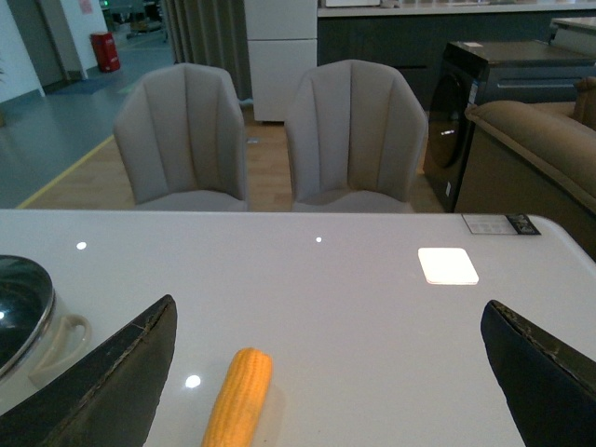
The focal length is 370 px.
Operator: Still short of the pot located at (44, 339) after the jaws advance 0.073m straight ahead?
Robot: yes
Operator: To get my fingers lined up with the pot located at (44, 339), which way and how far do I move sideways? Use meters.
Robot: 0.260m to the left
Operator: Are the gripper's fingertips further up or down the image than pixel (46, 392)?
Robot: up
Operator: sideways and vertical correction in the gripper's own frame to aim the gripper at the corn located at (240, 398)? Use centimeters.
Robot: 6.9cm to the left / 27.7cm down
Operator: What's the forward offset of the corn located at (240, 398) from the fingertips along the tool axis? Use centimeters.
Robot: 16.8cm
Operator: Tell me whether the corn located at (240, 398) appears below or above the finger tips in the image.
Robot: below
